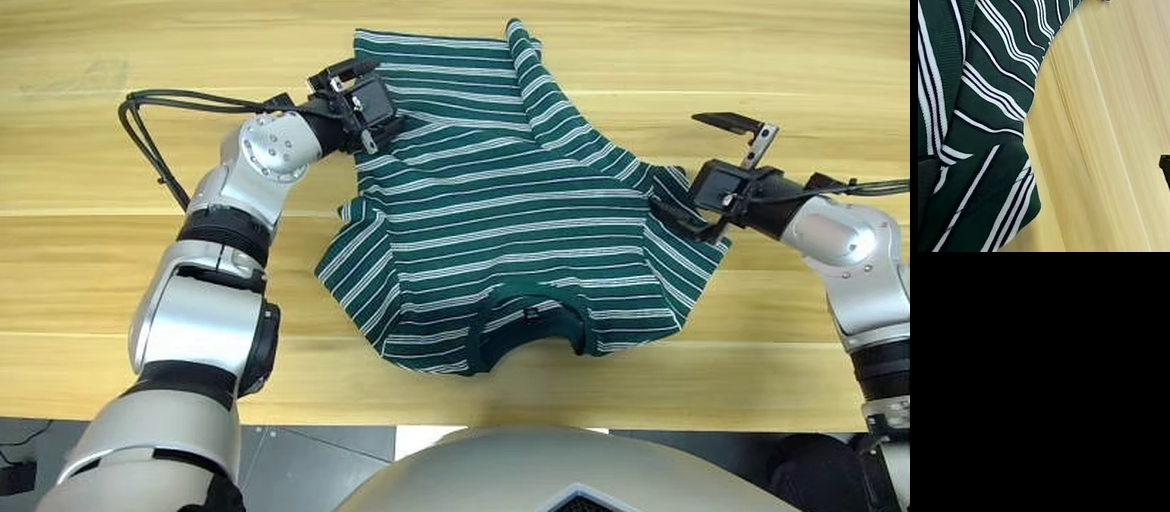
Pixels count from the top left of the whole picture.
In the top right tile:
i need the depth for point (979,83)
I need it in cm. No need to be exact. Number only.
11
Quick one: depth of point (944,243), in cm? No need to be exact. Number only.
8
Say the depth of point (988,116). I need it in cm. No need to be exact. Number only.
11
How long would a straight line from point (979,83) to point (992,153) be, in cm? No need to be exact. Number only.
4
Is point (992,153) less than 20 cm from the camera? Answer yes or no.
yes
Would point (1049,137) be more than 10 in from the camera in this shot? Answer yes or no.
no
